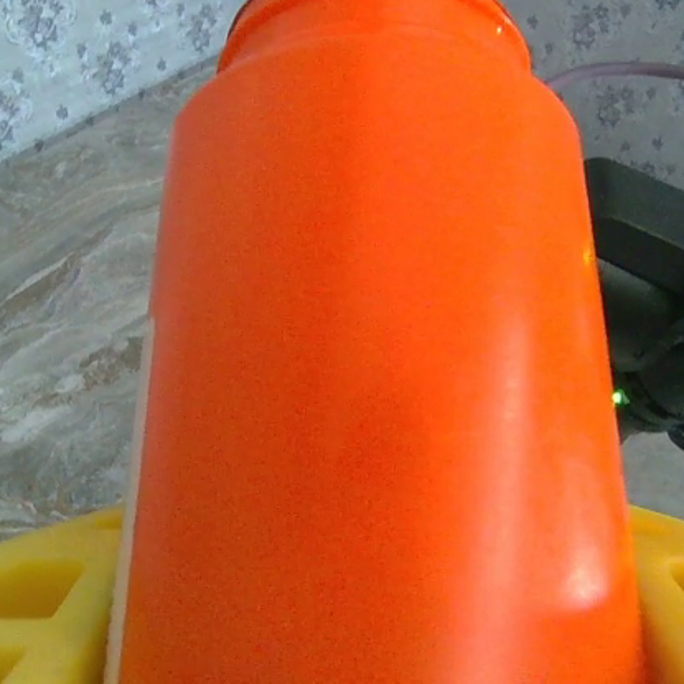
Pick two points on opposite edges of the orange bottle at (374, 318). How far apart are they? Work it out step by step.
Real span ≈ 4.7 cm
Edge pixels: (152, 318), (600, 318)
Span in pixels = 600 - 152 = 448 px
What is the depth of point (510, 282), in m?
0.060
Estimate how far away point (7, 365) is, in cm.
39.5
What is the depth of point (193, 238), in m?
0.064
